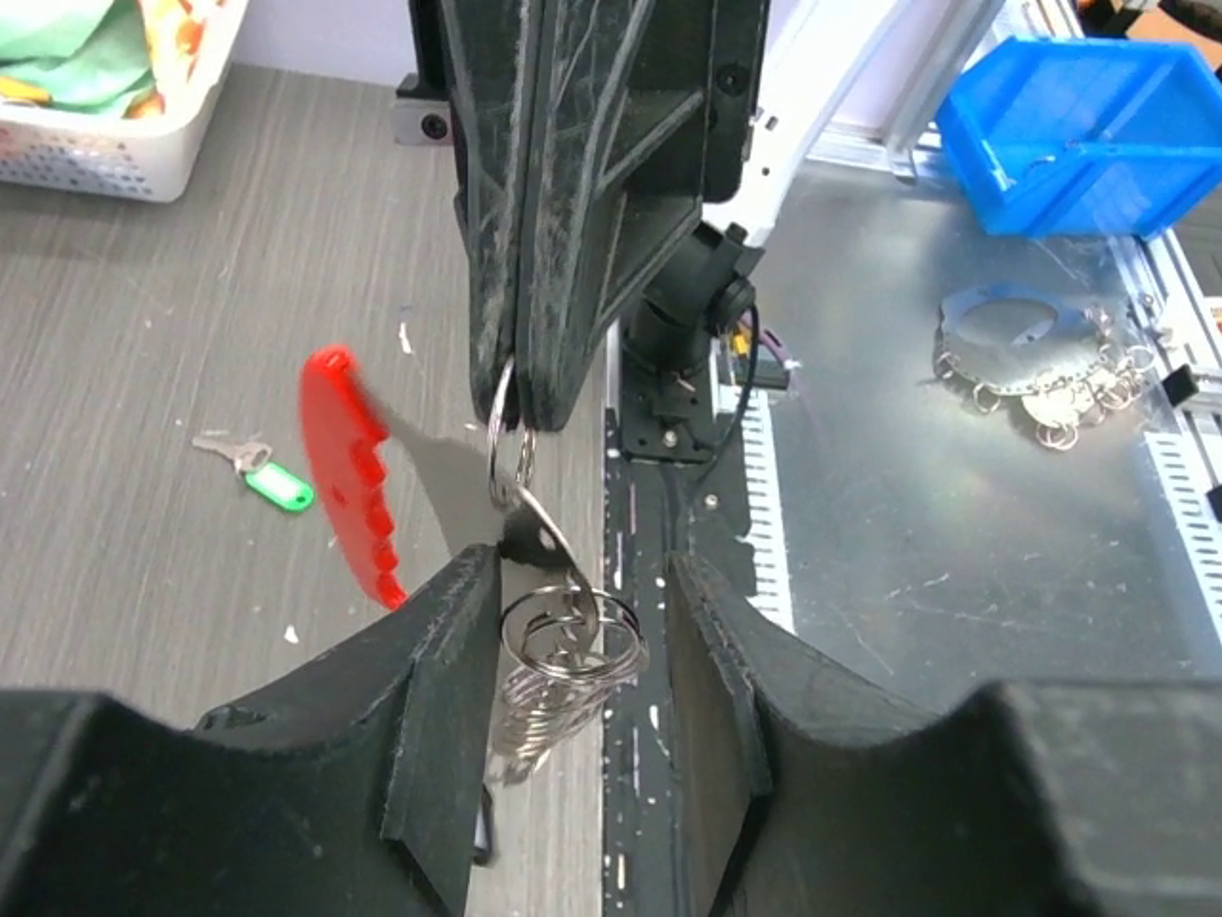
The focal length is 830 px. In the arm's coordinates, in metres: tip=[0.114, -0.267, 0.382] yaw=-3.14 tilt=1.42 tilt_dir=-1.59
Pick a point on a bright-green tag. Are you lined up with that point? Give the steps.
Bright-green tag: at (287, 491)
Where the gripper would land if it went straight down: (493, 832)
Offset right in the image ~ -0.146 m
Offset up in the image ~ 0.198 m
Image right, in the arm's axes = (cos(yaw), sin(yaw)) = (cos(-3.14), sin(-3.14)) = (-1.000, -0.002)
Image up, in the arm's axes = (-sin(yaw), cos(yaw)) = (0.002, -1.000)
Move = offset right * image right + offset up * image up = -0.146 * (-1.000, -0.002) + 0.198 * (0.002, -1.000) = (0.146, -0.198) m
Goal = tip + move = (0.114, -0.267) + (0.146, -0.198) = (0.260, -0.465) m
Distance to move = sqrt(0.146**2 + (-0.198)**2) = 0.246 m
Lined up (within 0.02 m)? 0.246 >= 0.02, so no
